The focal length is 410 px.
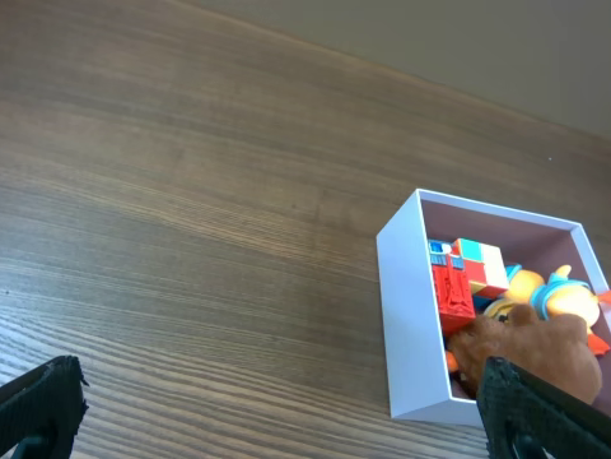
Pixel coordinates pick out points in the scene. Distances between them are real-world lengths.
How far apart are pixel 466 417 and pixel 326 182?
27.7 cm

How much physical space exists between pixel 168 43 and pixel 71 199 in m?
0.273

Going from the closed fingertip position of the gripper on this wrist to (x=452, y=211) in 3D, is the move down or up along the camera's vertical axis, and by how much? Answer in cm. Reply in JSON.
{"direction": "up", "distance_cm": 5.2}

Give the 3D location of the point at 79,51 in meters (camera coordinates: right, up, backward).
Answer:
(-0.279, 0.219, -0.492)

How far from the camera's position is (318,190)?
0.482 m

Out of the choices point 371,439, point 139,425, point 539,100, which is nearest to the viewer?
point 139,425

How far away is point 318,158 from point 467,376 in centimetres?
28.6

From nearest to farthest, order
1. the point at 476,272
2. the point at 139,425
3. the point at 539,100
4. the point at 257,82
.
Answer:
the point at 139,425, the point at 476,272, the point at 257,82, the point at 539,100

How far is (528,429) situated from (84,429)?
0.320 meters

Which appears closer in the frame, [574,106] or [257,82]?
[257,82]

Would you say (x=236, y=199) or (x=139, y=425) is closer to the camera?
(x=139, y=425)

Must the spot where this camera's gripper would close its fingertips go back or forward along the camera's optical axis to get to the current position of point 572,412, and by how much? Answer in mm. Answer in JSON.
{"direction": "back", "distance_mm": 26}

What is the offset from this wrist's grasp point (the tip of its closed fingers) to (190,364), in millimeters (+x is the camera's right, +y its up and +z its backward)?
(-91, -79, -247)

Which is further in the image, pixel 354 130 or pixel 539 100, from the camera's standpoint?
pixel 539 100

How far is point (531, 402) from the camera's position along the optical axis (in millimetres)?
77

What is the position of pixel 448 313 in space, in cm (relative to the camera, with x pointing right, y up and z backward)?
(12.4, -7.2, -36.5)

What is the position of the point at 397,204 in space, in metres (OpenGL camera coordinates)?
(0.110, 0.030, -0.505)

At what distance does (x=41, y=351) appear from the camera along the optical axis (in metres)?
0.314

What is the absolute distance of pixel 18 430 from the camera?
7.0cm

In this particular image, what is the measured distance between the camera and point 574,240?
0.438m

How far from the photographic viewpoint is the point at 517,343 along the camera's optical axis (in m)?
0.357

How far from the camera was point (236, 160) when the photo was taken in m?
0.471

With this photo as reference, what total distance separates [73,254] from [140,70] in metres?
0.262

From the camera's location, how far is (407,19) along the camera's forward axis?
0.589m

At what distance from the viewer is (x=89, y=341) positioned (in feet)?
1.076

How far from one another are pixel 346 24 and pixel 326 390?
0.501 metres

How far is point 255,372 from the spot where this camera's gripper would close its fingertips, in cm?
27.6
